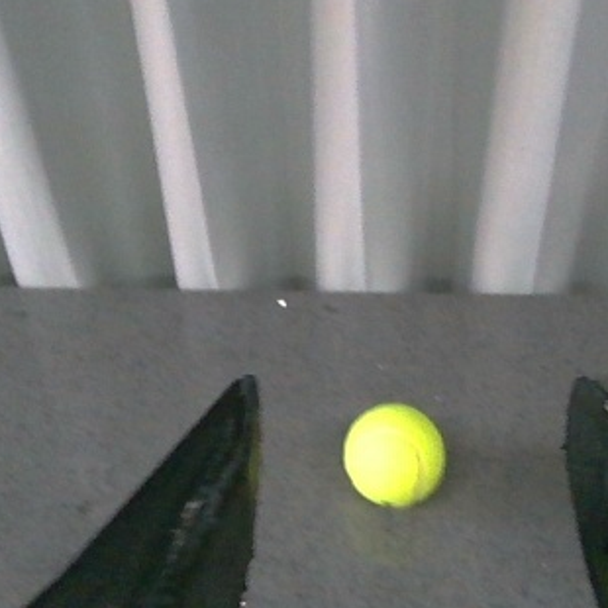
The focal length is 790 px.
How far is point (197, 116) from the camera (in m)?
0.633
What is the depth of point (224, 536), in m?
0.082
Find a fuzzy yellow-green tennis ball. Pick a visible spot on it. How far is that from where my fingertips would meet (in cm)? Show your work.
Where the fingertips would meet: pixel (401, 409), depth ≈ 10.2 cm
Fuzzy yellow-green tennis ball: pixel (393, 450), depth ≈ 50.7 cm
Ahead = object depth − fingertip depth = 50.7 − 10.2 = 40.5 cm
Right of the fingertips ≈ 3.0 cm
Down from the fingertips ≈ 11.2 cm
Distance = √(ahead² + right² + down²) = √(40.5² + 3.0² + 11.2²) = 42.1 cm
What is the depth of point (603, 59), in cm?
61.2
